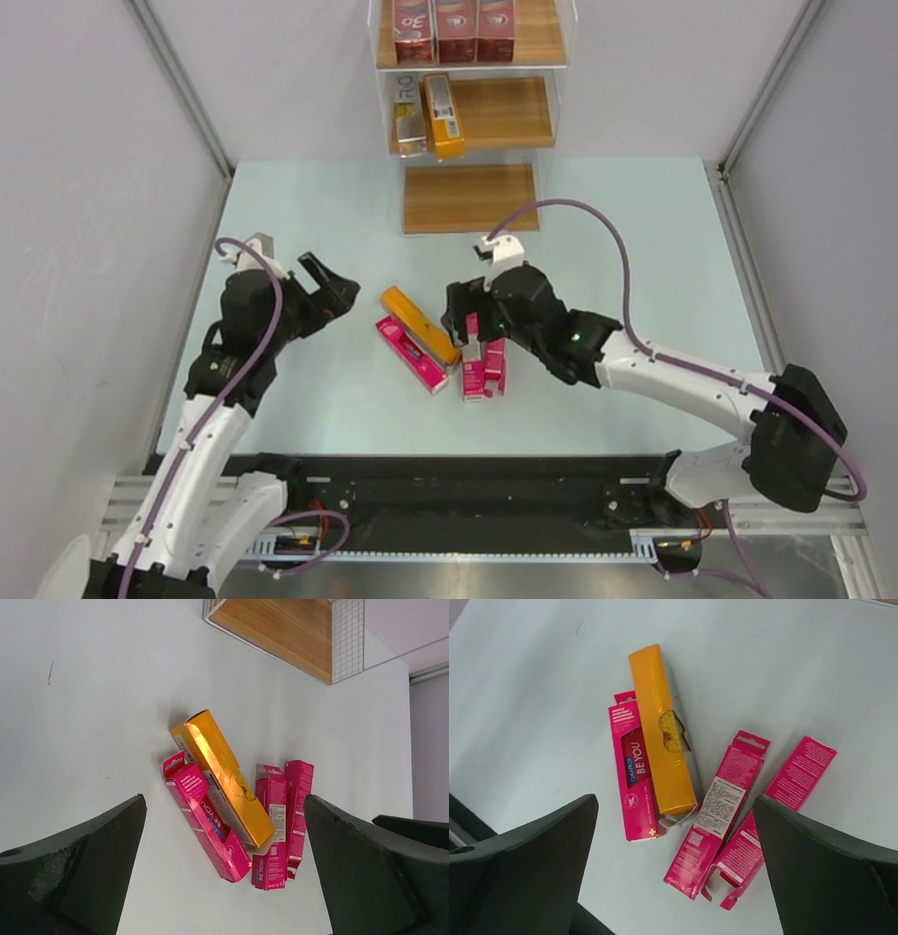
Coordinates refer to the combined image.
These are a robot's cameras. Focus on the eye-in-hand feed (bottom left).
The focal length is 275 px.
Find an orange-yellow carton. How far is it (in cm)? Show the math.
Position in the image: (223, 781)
Edges: (188, 718), (265, 854)
Apparent size = √((265 - 188)² + (854 - 718)²) = 156 px
Actual size ≈ 20.3 cm
Distance from the camera = focal length × actual size / apparent size = 275 × 20.3 / 156 = 35.8 cm
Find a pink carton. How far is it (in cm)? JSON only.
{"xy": [206, 819], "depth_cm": 33.3}
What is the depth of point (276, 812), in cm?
40.5
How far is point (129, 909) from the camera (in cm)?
30.5
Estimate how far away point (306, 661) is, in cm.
51.4
